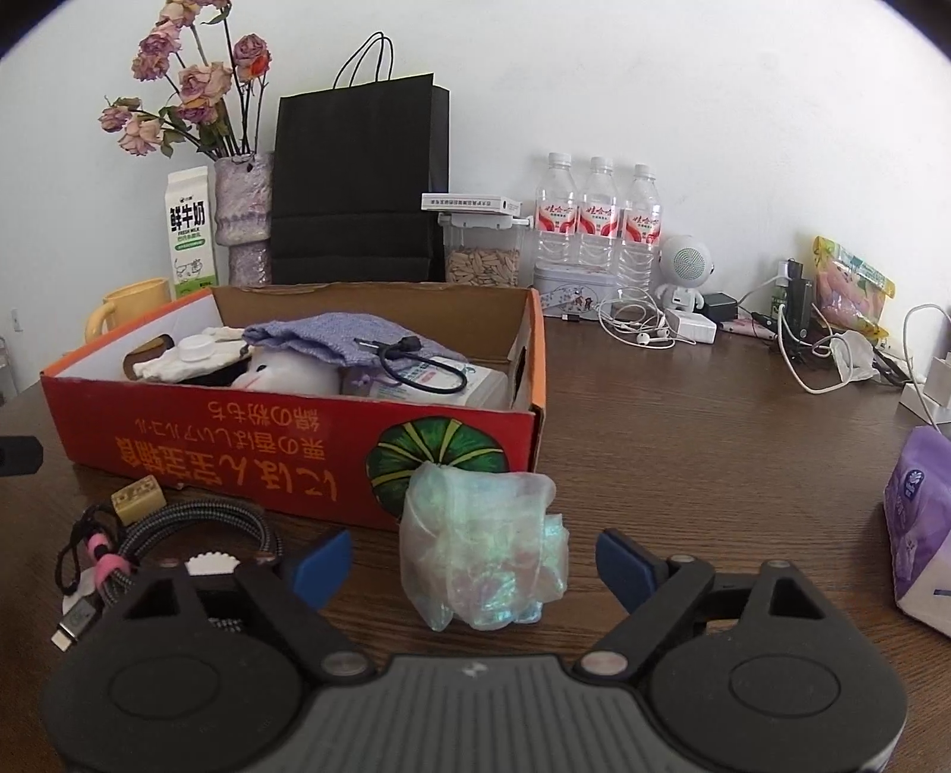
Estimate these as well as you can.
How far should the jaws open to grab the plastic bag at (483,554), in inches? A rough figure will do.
2 in
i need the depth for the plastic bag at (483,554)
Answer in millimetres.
118 mm
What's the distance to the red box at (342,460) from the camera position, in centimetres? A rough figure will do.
18 cm
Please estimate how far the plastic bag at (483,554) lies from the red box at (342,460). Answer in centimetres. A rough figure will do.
9 cm
